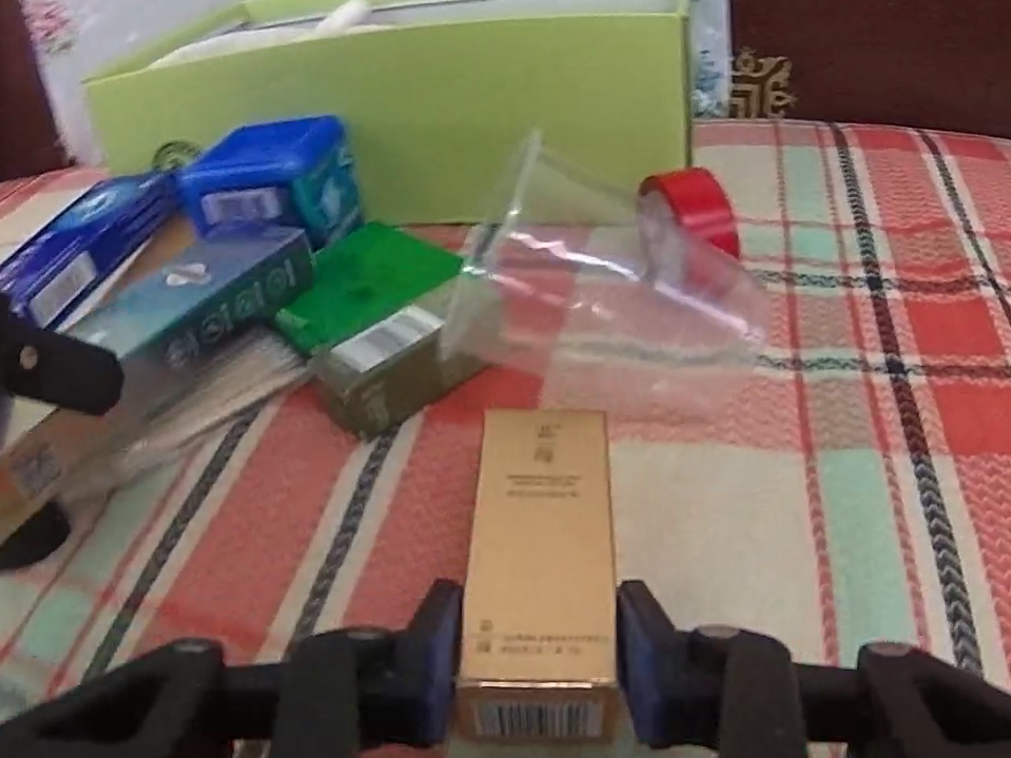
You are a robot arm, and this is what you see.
versus the blue medicine box at <283, 170>, the brown box at <535, 674> in camera depth: closer
The vertical direction in the picture that takes the blue medicine box at <283, 170> to the brown box at <535, 674> is down.
The blue medicine box at <283, 170> lies, in relation to the brown box at <535, 674>, on the left side of it in the image.
